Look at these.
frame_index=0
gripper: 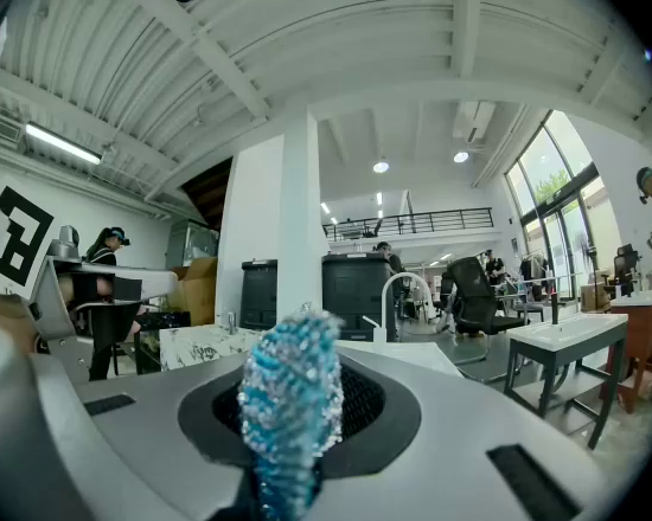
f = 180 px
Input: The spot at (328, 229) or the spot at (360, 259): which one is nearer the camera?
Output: The spot at (360, 259).
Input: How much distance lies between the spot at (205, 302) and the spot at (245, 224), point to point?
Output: About 0.95 m.
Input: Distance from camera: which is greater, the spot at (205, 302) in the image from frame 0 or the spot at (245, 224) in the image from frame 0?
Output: The spot at (245, 224) in the image from frame 0.
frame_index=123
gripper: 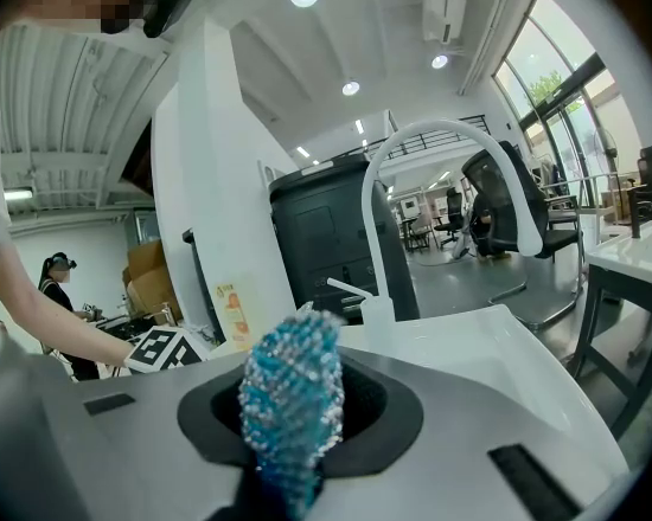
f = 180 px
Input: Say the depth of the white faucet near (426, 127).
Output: About 0.18 m.
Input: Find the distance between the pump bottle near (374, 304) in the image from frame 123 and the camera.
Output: About 0.30 m.
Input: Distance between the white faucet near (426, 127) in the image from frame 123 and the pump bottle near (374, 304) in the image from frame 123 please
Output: About 0.27 m.
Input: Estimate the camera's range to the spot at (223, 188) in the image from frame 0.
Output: About 2.38 m.
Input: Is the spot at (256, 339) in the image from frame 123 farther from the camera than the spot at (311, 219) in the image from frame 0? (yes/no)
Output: No.
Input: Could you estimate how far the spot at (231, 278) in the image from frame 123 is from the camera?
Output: About 0.38 m.
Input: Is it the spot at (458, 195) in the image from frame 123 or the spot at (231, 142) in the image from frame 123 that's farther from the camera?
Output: The spot at (458, 195) in the image from frame 123.
